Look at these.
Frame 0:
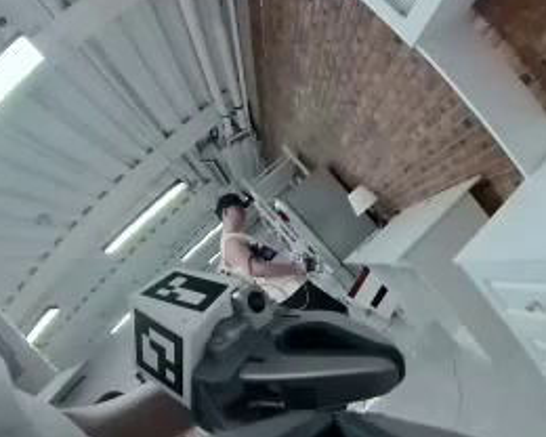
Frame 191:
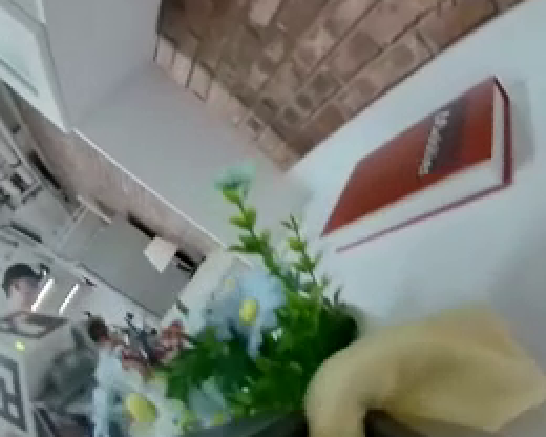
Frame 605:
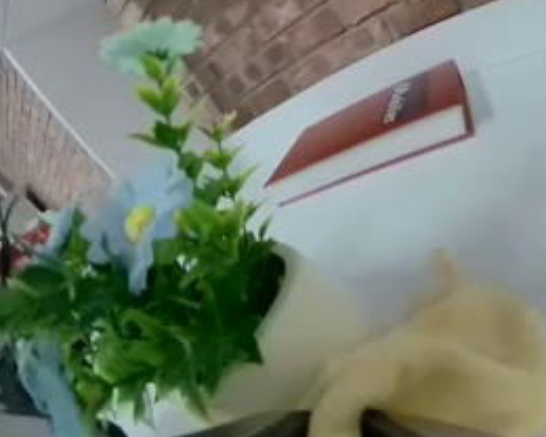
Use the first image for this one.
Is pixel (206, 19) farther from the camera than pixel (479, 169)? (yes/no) Yes
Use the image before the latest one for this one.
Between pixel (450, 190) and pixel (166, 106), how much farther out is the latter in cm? 46 cm
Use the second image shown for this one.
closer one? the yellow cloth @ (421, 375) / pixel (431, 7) The yellow cloth @ (421, 375)
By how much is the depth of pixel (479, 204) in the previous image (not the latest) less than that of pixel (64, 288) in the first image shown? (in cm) 381 cm
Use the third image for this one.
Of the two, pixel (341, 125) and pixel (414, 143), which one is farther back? Pixel (341, 125)
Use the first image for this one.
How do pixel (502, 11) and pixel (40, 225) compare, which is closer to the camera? Pixel (502, 11)
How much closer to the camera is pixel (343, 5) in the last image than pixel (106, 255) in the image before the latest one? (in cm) 198 cm
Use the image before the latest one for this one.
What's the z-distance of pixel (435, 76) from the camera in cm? 39 cm
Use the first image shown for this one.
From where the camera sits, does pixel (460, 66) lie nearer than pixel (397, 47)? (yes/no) Yes
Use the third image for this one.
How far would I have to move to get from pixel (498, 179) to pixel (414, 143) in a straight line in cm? 11 cm
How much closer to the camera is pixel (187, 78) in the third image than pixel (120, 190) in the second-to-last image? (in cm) 137 cm
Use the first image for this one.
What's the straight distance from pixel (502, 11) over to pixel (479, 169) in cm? 76 cm
